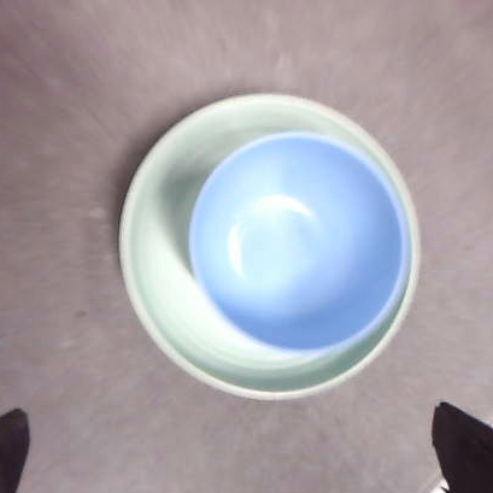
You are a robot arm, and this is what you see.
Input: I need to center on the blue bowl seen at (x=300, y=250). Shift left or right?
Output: Right
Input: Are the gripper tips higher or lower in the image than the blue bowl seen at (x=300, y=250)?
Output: Lower
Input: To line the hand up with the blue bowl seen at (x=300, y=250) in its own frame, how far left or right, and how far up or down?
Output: 4.8 centimeters to the right and 4.0 centimeters down
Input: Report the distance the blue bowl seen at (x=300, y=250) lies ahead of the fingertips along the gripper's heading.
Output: 27.4 centimeters
